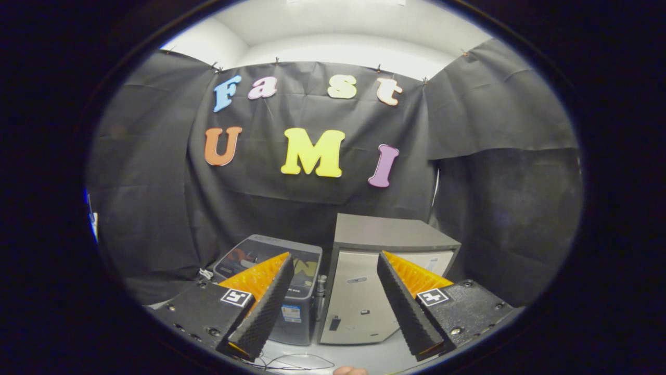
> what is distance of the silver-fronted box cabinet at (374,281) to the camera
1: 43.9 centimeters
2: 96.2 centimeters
1
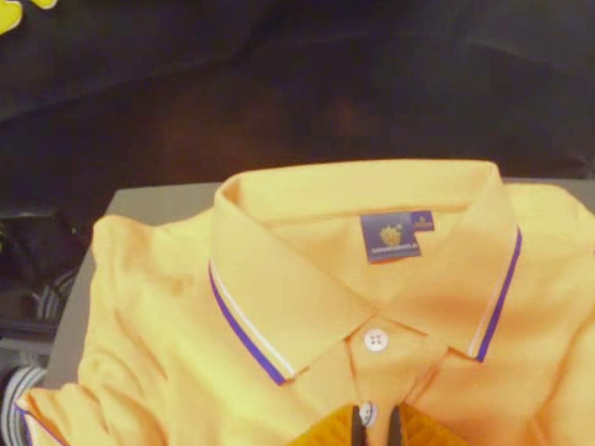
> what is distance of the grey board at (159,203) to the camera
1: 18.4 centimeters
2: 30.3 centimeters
2
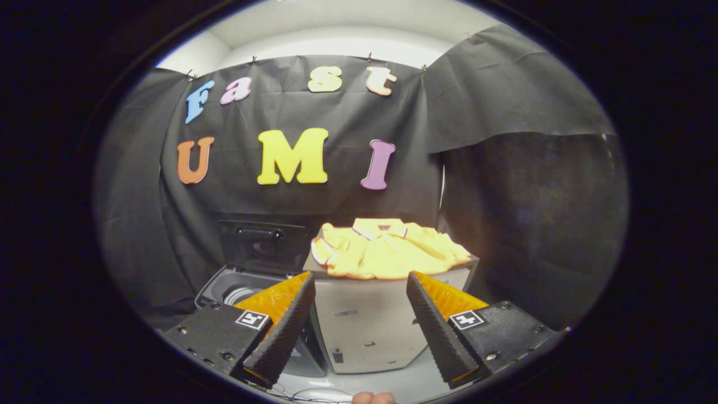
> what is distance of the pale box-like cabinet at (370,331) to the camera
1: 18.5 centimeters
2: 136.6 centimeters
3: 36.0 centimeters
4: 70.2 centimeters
3
